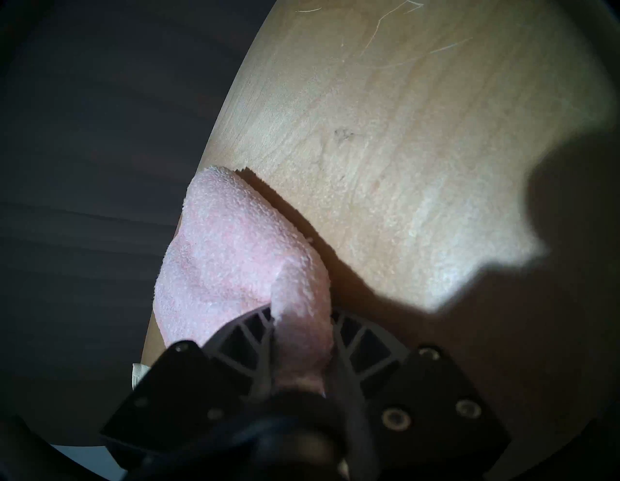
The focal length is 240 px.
Need depth of pixel <77, 303> from the camera. Give it in m.
0.931 m.
Need depth of pixel <495, 186> from the camera. Give it in m.
0.066 m.
Need depth of pixel <225, 47> from the camera. Give it in m.
0.593 m.
